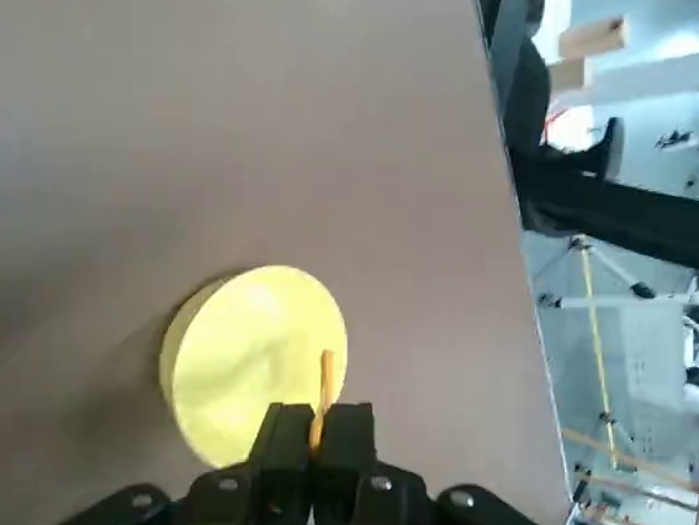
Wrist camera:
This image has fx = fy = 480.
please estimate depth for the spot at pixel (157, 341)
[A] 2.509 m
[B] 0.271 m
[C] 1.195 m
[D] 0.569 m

[B] 0.271 m

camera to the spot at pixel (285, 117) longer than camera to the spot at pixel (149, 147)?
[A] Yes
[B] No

[A] Yes

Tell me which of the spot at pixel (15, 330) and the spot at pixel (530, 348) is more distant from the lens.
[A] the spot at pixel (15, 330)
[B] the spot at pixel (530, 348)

[B] the spot at pixel (530, 348)

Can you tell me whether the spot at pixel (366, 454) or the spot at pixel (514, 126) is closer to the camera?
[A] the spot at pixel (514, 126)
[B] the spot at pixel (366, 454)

[B] the spot at pixel (366, 454)

